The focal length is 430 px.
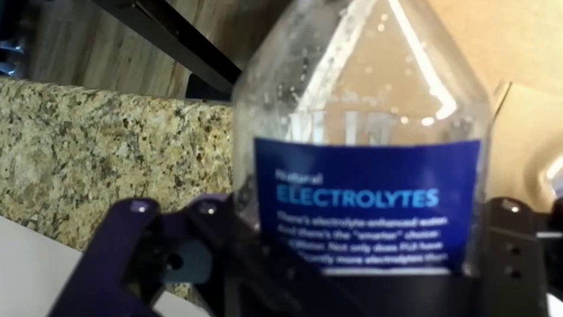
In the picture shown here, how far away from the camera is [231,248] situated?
104 millimetres

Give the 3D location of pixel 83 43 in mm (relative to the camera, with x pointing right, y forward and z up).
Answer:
(-740, 1553, 428)

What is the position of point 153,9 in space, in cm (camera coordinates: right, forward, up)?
(-22.6, 73.9, 26.4)

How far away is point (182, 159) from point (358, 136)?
0.904 feet

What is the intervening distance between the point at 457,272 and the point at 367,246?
22 mm

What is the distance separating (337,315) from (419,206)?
33 mm

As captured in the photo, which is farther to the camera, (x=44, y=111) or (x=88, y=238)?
(x=44, y=111)

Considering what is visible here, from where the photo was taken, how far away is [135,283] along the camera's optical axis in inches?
3.57

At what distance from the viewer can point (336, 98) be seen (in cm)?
9.6

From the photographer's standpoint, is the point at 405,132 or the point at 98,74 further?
the point at 98,74

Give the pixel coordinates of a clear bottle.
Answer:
(361,102)

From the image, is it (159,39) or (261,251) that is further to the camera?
(159,39)

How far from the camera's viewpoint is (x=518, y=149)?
261 millimetres

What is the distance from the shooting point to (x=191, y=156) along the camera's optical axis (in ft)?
1.149

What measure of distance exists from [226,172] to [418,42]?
25.5cm

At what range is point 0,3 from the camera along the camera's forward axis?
4.771ft

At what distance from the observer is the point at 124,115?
377 mm

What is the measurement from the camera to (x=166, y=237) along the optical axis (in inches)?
4.24
